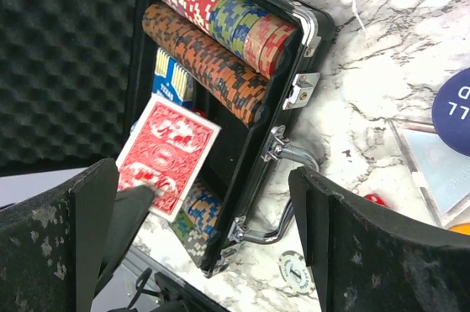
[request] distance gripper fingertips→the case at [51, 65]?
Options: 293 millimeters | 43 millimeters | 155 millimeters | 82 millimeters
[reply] 293 millimeters
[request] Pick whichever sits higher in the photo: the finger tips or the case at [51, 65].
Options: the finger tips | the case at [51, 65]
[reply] the case at [51, 65]
